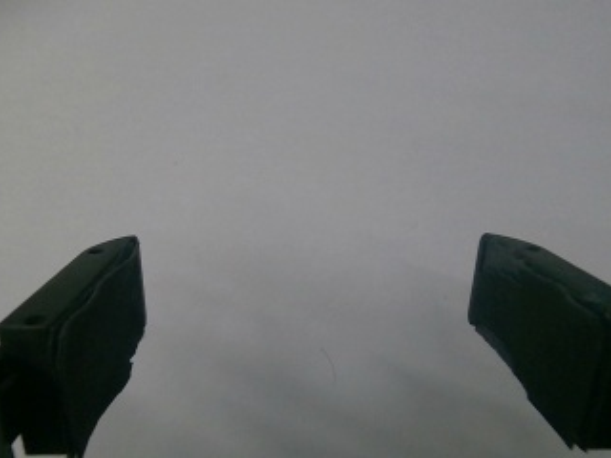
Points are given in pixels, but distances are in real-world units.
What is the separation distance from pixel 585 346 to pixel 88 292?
0.081 metres

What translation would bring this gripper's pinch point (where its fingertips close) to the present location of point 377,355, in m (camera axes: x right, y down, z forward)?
(0.021, 0.031, 0.011)

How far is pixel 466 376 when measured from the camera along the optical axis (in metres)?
0.119

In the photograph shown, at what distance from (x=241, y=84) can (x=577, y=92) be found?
6.23 inches

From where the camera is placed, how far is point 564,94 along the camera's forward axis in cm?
19.8

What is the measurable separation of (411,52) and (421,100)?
0.043 metres

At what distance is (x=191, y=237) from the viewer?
15.3 cm

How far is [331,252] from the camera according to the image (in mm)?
147

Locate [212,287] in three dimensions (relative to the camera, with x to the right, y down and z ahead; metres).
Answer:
(-0.032, 0.020, 0.139)

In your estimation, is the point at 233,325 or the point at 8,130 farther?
the point at 8,130

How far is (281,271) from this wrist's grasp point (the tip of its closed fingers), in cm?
3.2

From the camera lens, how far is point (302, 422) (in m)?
0.112

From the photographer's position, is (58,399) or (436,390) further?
(436,390)

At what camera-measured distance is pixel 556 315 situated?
0.072 meters

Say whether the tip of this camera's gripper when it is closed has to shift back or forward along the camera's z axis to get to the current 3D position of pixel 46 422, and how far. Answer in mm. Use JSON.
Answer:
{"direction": "back", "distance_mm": 50}

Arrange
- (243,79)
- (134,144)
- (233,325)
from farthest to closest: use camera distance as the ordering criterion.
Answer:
(243,79), (134,144), (233,325)

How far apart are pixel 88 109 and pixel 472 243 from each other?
193mm

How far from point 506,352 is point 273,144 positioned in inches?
5.08

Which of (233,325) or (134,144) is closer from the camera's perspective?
(233,325)

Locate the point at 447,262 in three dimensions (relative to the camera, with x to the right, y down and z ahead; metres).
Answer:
(0.047, 0.011, 0.143)

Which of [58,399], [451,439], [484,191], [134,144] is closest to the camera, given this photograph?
[58,399]

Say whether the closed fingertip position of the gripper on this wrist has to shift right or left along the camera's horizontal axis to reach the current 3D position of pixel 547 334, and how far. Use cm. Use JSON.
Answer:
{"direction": "right", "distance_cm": 4.2}

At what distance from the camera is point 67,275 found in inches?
2.97

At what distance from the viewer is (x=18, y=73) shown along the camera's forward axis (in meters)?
0.234

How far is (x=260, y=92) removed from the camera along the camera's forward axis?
0.686 ft

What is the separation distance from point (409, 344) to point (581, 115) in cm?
13.6

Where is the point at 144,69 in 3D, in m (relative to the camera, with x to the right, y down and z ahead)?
(-0.092, -0.091, 0.229)
